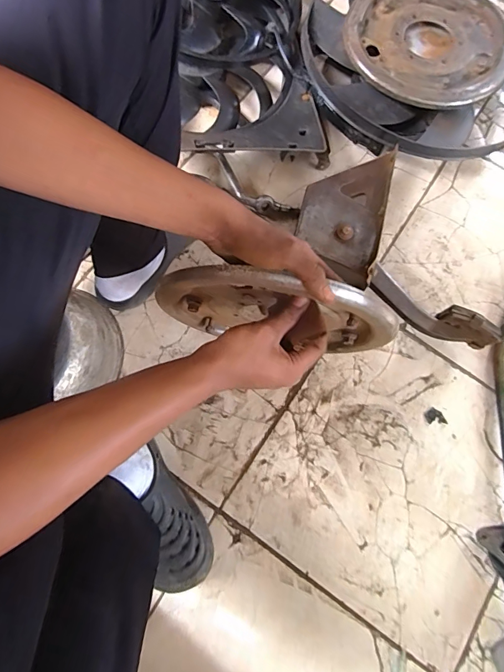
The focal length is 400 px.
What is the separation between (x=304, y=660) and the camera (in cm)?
59.9

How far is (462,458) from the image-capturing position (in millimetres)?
639

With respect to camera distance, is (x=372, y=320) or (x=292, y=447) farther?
(x=292, y=447)

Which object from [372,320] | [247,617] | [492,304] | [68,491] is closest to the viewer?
[68,491]

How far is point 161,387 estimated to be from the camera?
36.2 centimetres

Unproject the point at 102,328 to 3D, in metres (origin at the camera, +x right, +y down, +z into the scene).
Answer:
(-0.220, -0.016, 0.601)

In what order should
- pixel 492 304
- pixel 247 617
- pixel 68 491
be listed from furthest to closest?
pixel 492 304 → pixel 247 617 → pixel 68 491

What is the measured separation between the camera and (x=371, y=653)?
1.965 ft

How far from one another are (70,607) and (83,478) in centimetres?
11.9

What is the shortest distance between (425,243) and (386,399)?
288mm

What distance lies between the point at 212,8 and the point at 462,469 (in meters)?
0.874

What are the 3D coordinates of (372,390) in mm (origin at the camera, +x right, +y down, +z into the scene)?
(197, 84, 658)

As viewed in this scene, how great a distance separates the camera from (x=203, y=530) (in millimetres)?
589

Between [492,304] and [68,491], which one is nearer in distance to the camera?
[68,491]

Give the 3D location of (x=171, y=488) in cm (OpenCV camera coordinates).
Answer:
(-11.0, 20.4, 58.2)

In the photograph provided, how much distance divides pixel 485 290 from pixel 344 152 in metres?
0.361

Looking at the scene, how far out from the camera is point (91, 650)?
1.145 feet

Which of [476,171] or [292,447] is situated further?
[476,171]

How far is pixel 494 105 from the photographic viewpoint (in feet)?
2.380

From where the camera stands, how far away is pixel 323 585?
615mm

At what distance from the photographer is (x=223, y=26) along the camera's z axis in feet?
2.237

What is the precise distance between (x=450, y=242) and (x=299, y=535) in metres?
0.547

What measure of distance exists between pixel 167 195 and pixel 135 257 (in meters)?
0.242
